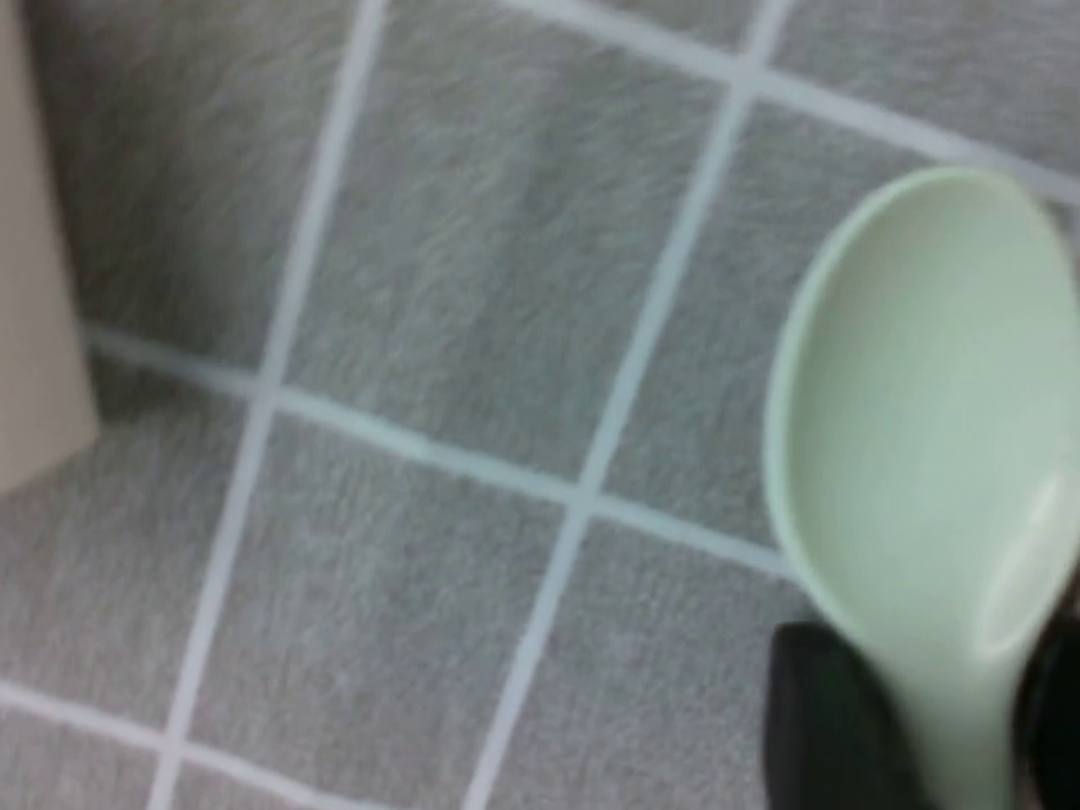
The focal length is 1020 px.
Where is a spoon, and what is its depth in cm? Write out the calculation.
Position in the image: (935, 456)
Endpoints: (921, 171), (921, 766)
Span in the image = 766 - 171 = 595 px
Actual span ≈ 6.0 cm
Distance = focal length · actual span / span in the image = 1020 · 6.0 / 595 = 10.3 cm
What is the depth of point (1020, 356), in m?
0.103
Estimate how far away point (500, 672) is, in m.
0.123
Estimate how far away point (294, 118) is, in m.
0.106
